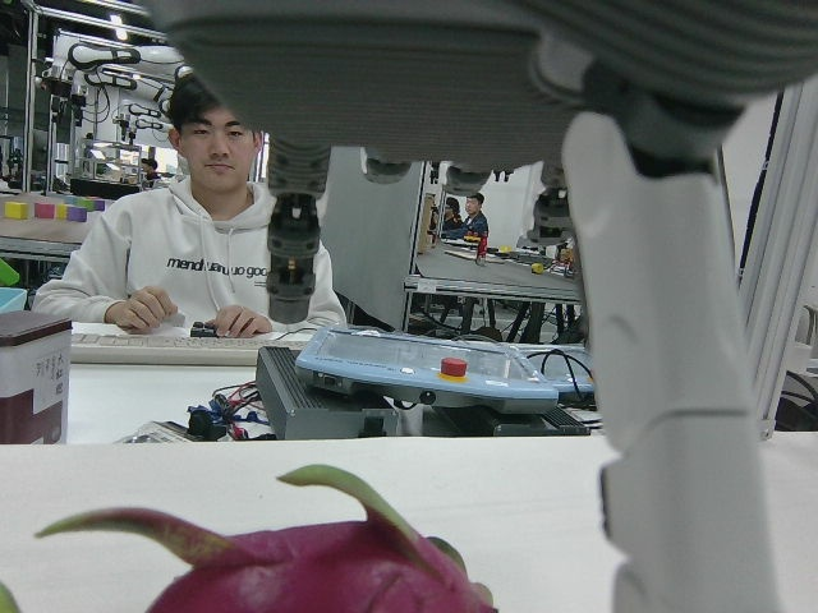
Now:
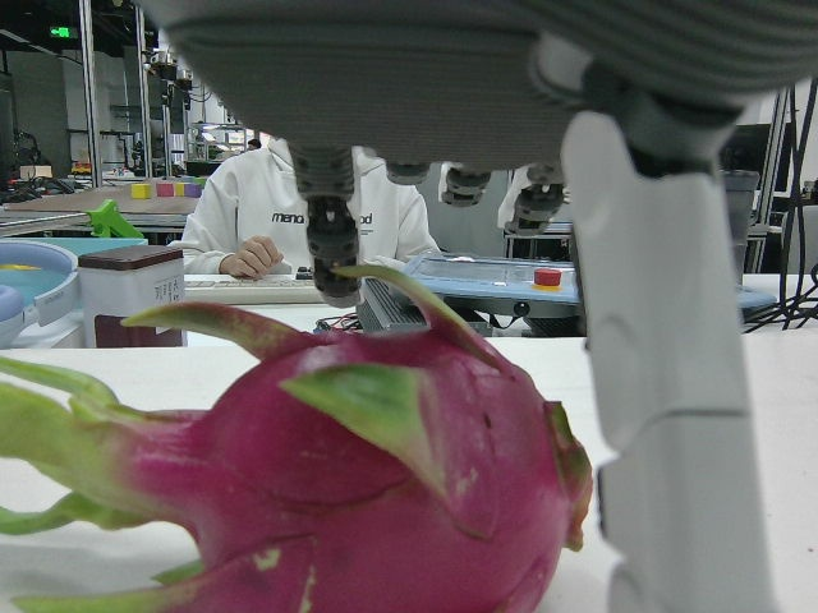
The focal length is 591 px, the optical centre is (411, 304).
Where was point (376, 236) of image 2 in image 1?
hidden
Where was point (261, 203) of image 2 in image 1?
[156, 246]
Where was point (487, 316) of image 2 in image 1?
[392, 400]
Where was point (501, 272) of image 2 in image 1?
[407, 352]
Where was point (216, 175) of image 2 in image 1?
[108, 213]
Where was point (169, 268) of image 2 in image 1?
[54, 341]
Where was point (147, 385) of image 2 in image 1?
[25, 500]
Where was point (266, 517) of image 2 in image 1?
out of view
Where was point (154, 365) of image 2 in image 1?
[33, 472]
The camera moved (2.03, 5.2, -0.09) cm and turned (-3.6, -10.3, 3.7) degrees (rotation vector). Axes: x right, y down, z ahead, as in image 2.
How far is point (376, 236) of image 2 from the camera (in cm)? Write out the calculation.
In image 1: hidden, so can't triangulate
Depth by eye ≈ 140.2 cm
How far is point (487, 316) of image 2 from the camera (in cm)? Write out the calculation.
In image 1: (392, 400)
Lens distortion: small
Without the rotation = (392, 400) rotated by (3.6, 10.3, -3.7) degrees = (504, 361)
Shift in y = 361 - 316 = 45 px
Pixels from centre = 361 - 304 = 57 px
Depth = (focal length * move down - pixels from centre * move ahead) / shift = (591 * 5.2 - 57 * (-0.09)) / 45 = (3073.2 - (-5.13)) / 45 = 3078.33 / 45 = 68.4 cm
